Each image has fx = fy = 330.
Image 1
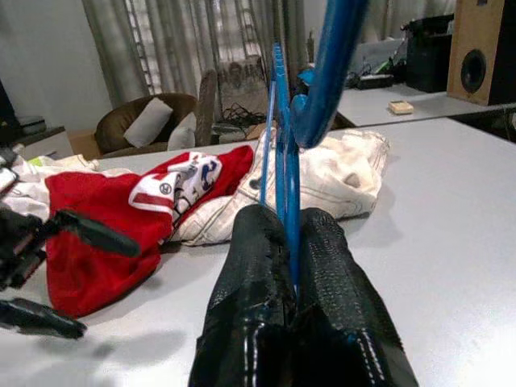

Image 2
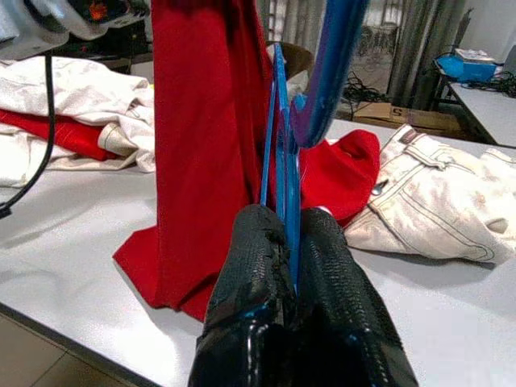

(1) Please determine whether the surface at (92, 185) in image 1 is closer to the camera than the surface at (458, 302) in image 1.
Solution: no
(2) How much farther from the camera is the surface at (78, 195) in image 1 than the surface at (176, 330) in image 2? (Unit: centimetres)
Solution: 14 cm
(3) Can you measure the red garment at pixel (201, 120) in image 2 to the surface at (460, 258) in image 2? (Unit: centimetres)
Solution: 33 cm
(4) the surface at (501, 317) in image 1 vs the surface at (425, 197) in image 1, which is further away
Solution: the surface at (425, 197) in image 1
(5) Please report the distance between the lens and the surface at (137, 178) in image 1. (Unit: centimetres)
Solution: 40 cm
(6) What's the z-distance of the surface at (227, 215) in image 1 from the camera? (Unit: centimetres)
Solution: 41 cm
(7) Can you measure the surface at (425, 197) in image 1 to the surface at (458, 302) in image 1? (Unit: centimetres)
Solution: 21 cm
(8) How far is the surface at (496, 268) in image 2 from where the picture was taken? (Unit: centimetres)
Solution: 36 cm
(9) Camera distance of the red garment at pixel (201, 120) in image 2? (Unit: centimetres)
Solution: 24 cm
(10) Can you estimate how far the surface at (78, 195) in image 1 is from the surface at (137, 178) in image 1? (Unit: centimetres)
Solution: 8 cm
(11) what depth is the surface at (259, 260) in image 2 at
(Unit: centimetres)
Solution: 7 cm
